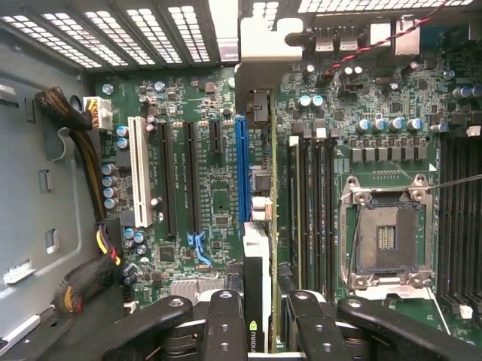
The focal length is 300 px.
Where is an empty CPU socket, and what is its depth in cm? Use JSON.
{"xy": [385, 241], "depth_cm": 24.5}
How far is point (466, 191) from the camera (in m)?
0.238
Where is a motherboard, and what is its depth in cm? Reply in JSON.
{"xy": [203, 98], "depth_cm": 23.6}
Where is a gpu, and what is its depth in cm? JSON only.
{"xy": [258, 292], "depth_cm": 12.4}
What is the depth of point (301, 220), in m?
0.240
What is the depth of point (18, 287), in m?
0.158
